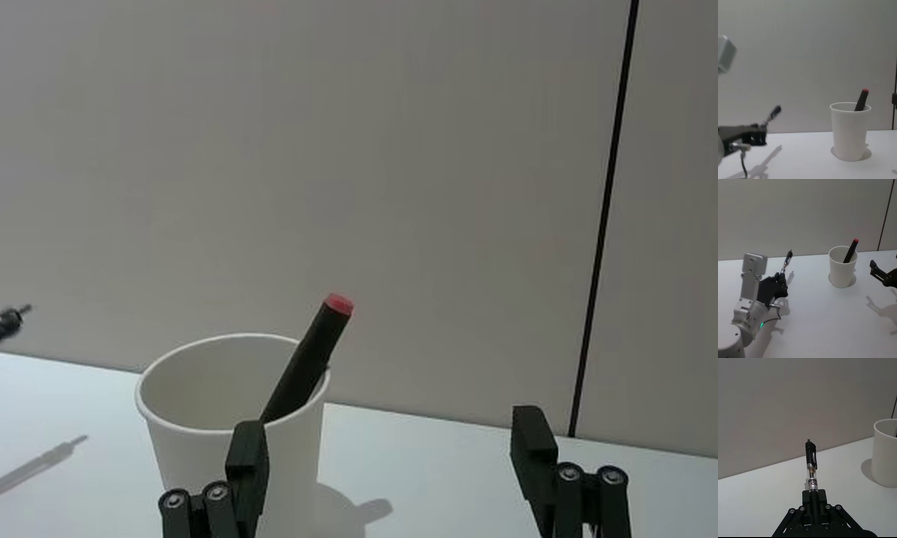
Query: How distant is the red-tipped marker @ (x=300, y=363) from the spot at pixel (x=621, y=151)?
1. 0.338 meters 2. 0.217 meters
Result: 2
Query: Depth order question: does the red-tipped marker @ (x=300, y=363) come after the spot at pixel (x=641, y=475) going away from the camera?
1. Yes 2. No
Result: 2
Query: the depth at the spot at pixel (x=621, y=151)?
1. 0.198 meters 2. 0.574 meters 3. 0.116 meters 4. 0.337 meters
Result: 4
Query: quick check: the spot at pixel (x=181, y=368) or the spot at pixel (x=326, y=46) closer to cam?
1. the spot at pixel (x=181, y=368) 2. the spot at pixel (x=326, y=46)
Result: 1
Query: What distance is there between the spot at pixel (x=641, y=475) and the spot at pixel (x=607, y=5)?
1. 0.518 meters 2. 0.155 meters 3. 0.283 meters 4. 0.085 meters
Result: 3
